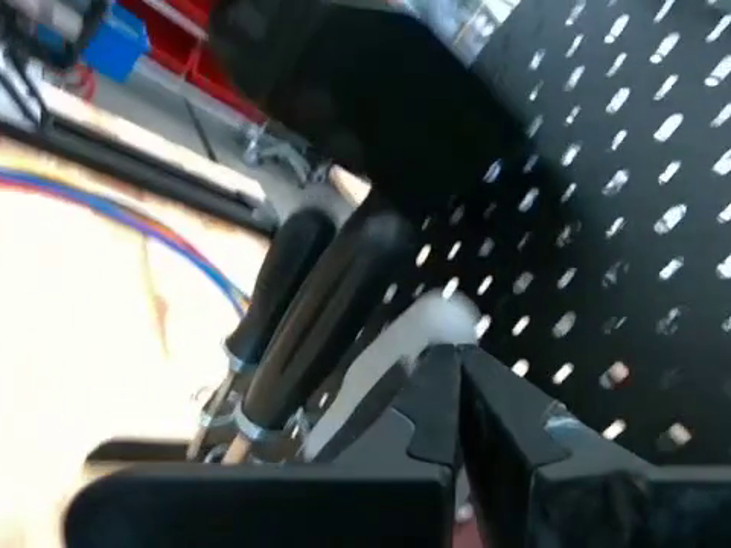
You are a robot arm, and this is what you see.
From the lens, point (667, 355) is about 14.8 centimeters away.
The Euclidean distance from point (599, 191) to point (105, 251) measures 41.6 centimeters.
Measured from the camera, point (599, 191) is 18.1 centimeters away.
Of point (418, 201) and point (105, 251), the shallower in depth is point (418, 201).
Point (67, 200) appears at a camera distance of 47.2 centimeters.
